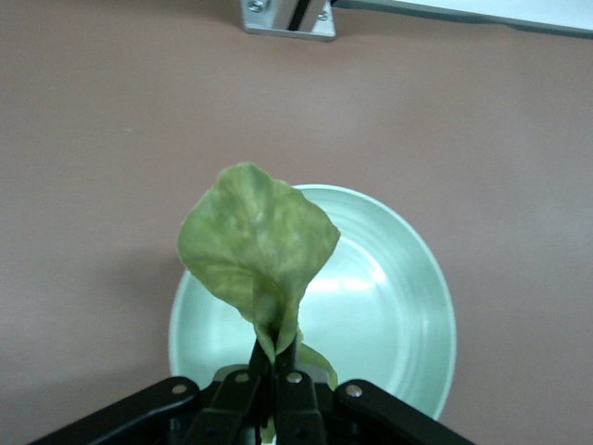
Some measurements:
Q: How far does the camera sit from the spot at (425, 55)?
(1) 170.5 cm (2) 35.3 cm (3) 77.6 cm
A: (2)
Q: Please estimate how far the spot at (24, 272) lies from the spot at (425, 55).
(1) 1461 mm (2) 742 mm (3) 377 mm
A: (3)
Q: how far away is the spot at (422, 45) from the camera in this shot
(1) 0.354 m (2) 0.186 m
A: (1)
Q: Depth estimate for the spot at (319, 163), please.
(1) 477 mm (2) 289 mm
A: (2)
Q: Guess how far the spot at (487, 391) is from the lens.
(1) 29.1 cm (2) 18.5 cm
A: (1)
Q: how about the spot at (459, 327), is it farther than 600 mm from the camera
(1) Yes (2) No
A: (2)
